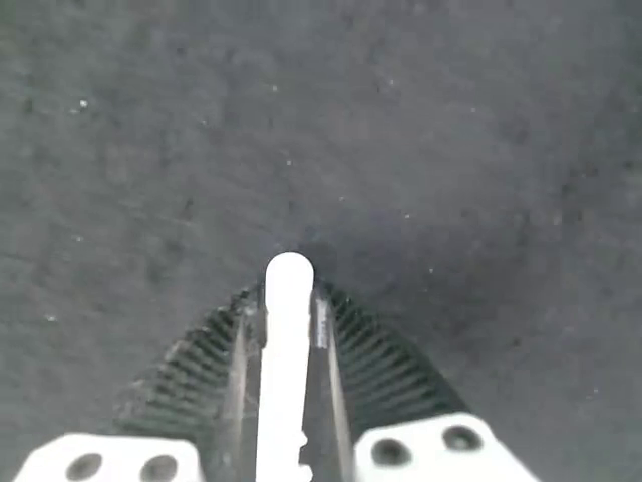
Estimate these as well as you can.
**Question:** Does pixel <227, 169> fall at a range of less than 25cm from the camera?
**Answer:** yep

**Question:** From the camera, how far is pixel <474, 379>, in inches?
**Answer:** Pixel <474, 379> sits about 5.3in away.

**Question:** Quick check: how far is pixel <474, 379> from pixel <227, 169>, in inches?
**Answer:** Roughly 3.7in.

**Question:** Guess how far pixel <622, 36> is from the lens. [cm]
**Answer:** Roughly 9.9cm.

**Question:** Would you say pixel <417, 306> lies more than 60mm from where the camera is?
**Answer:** yep

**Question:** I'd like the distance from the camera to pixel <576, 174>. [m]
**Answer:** The depth is 0.111m.

